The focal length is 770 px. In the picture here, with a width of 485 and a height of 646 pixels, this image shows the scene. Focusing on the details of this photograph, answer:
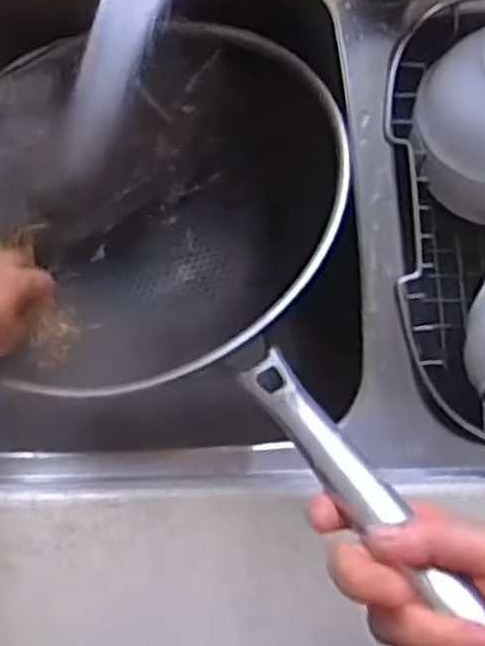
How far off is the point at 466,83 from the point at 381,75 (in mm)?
60

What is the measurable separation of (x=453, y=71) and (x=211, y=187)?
206mm

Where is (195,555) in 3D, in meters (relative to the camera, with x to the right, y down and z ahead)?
(-0.033, 0.141, 0.520)

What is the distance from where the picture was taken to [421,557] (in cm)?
37.3

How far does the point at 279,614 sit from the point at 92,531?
0.126 metres

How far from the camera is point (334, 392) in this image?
0.563 metres

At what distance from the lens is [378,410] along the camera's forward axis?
566 mm

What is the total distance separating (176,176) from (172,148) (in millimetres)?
27

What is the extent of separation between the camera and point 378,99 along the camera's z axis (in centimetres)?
56.0

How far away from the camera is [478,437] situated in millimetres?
568

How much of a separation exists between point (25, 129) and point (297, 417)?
1.112ft

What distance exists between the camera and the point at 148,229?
2.083 ft

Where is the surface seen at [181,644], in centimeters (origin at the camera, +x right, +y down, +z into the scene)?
(-4.3, 20.1, 54.0)

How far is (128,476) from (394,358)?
197mm

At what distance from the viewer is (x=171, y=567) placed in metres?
0.522

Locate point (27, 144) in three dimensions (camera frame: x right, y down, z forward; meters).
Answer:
(-0.177, -0.146, 0.607)

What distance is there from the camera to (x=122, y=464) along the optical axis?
1.762ft

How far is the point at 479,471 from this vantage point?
56.0 cm
